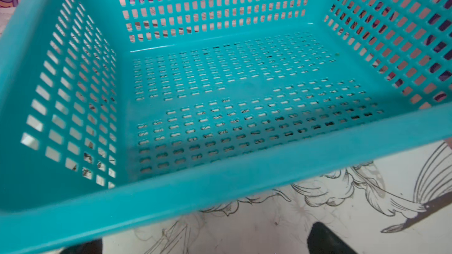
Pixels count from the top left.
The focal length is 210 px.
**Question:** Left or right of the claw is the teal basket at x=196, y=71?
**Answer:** Left.

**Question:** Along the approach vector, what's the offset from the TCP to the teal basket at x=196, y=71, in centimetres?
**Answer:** ~19.1 cm.

